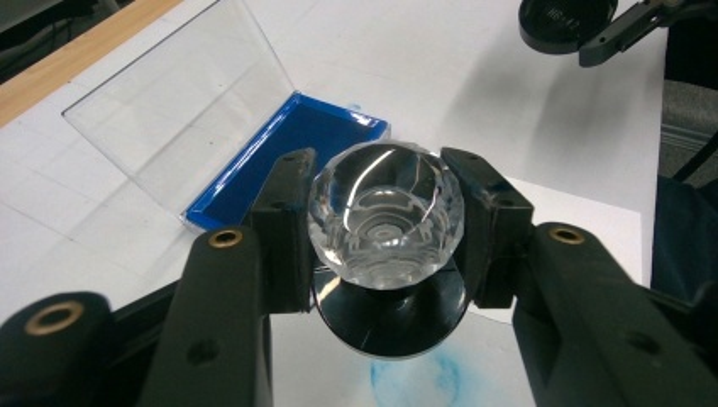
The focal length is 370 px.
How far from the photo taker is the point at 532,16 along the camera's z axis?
23.1 cm

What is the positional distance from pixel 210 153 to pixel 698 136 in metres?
1.300

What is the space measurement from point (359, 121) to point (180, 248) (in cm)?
15.4

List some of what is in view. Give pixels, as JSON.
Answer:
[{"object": "stamp", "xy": [385, 217]}]

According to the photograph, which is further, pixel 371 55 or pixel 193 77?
pixel 371 55

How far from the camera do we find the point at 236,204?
0.239m

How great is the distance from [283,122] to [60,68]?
29.7 cm

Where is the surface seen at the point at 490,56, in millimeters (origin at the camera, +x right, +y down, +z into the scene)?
(121, -137, 341)

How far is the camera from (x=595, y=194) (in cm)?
24.9

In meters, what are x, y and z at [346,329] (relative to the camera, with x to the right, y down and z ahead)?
(-0.004, 0.035, 0.102)

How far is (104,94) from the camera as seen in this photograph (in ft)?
0.641

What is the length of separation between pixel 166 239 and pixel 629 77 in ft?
1.288

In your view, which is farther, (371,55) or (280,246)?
(371,55)

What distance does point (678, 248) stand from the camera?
0.919 feet

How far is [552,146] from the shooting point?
275 millimetres

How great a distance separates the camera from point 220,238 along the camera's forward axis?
0.260 ft

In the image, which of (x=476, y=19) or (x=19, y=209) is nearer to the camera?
(x=19, y=209)

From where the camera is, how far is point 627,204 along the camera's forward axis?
24.4 cm
